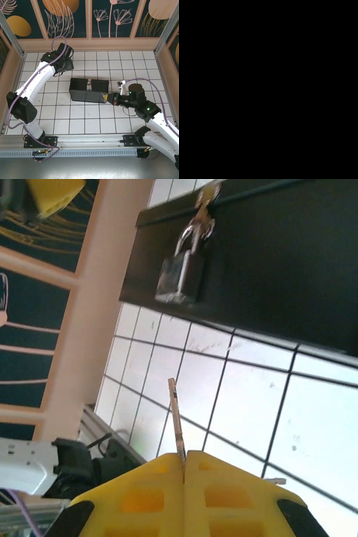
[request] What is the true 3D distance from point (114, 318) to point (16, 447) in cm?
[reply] 44.8 centimetres
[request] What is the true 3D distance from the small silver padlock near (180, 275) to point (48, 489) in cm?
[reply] 38.6 centimetres
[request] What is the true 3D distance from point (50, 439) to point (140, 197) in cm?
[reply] 67.7 centimetres
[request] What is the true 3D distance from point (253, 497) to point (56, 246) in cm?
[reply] 76.3 centimetres
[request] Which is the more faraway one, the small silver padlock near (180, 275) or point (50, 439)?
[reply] point (50, 439)
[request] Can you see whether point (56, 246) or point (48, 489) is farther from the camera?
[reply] point (56, 246)
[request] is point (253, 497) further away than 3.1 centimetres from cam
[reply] yes
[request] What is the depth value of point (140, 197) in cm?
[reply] 77.8 centimetres
